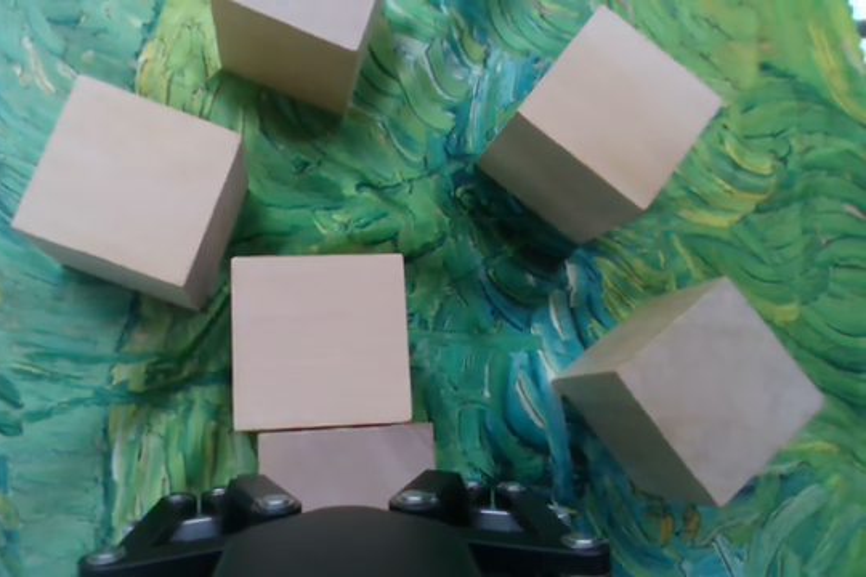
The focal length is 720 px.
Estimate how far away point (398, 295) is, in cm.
25.3
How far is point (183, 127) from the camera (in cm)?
25.2
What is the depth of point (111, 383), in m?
0.288
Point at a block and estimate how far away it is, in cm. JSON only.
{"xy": [690, 390], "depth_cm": 25.6}
